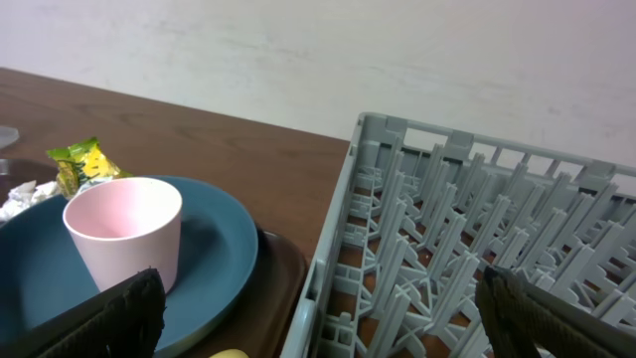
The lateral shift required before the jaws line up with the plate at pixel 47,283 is 0.22 m left.
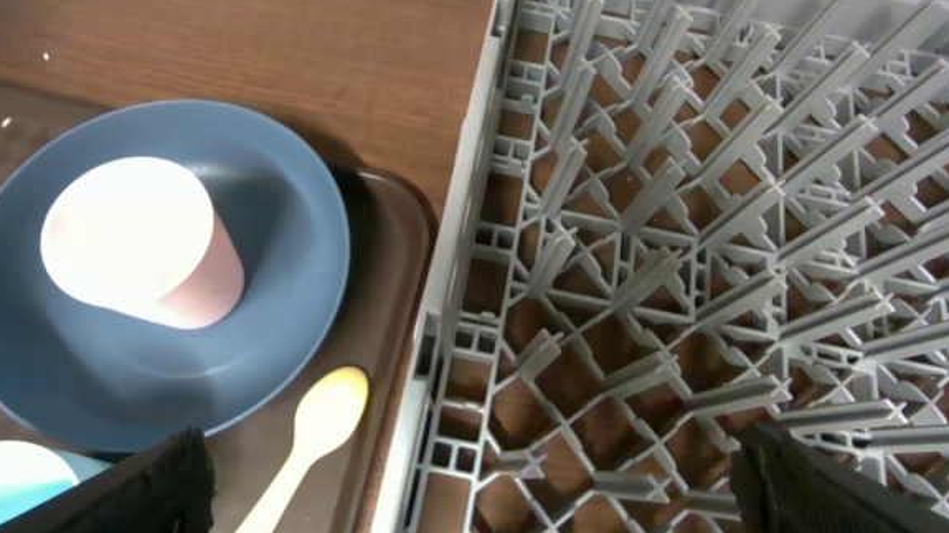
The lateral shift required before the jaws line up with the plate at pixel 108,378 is 0.20 m left.
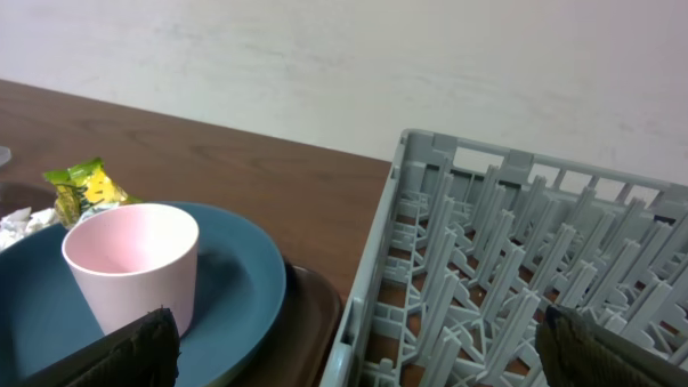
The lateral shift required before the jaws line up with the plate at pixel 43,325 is 0.22 m left.
